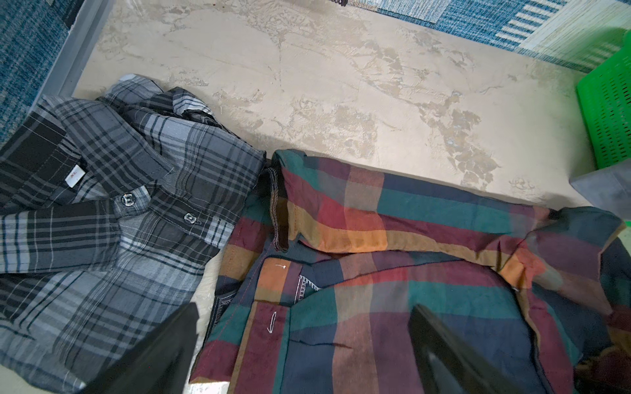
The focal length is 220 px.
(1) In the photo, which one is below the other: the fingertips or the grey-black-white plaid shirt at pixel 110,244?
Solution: the fingertips
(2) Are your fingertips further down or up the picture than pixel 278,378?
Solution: up
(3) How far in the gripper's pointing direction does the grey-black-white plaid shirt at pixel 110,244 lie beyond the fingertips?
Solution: around 11.8 centimetres
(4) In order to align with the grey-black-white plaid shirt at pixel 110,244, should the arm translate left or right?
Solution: left
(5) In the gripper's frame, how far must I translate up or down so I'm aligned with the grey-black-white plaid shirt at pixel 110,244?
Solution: 5.8 centimetres down
